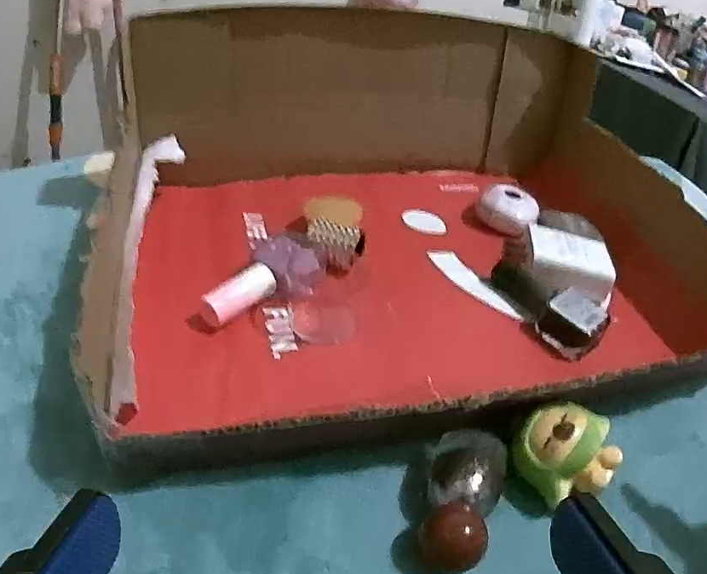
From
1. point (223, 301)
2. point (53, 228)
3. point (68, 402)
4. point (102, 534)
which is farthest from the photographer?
point (53, 228)

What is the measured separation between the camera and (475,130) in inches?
16.67

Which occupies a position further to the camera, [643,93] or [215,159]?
[643,93]

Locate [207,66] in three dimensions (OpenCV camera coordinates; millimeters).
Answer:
(-100, -158, 339)

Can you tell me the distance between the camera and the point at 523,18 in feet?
4.38

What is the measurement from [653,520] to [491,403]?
0.10 m

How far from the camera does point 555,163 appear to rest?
0.44 m

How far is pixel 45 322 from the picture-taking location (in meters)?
0.26

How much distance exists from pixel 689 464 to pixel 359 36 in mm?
347

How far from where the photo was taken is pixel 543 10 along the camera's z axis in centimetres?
132.2

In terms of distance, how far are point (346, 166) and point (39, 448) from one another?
305mm

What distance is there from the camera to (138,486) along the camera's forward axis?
0.615 ft

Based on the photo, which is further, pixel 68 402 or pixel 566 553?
pixel 68 402

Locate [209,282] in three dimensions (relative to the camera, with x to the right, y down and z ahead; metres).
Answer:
(-0.081, -0.004, 0.289)

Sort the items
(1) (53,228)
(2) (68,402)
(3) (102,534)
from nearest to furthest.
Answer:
1. (3) (102,534)
2. (2) (68,402)
3. (1) (53,228)

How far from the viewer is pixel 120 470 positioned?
19.2cm

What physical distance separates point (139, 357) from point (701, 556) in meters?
0.28

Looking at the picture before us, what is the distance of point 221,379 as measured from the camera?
0.23 metres

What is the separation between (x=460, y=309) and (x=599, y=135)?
8.49 inches

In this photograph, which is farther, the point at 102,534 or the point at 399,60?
the point at 399,60

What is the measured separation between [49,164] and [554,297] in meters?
0.43

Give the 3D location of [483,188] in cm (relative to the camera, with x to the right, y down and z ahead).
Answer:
(10.9, -8.4, 43.0)

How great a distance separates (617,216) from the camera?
0.37 m
